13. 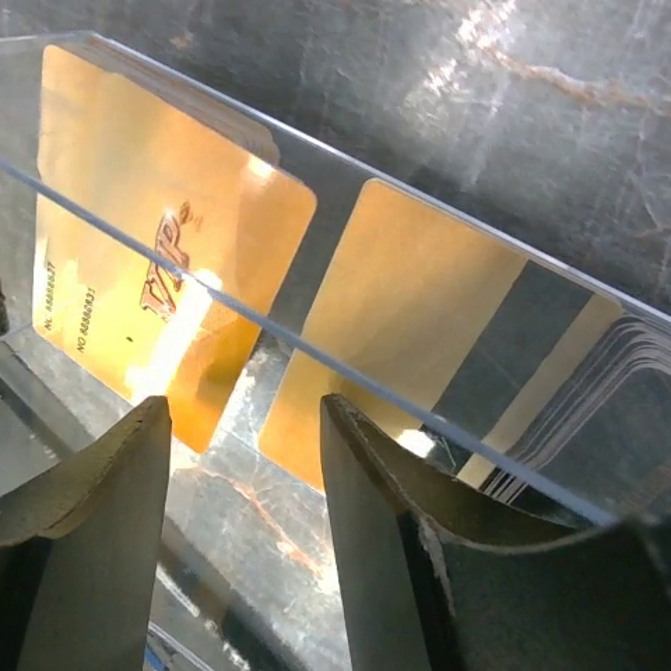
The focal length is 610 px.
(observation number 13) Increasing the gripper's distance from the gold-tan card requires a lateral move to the right.
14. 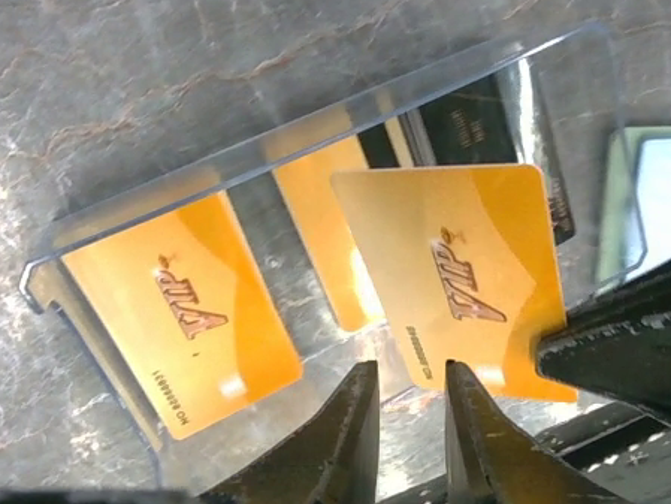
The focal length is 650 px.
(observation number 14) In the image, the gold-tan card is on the right.
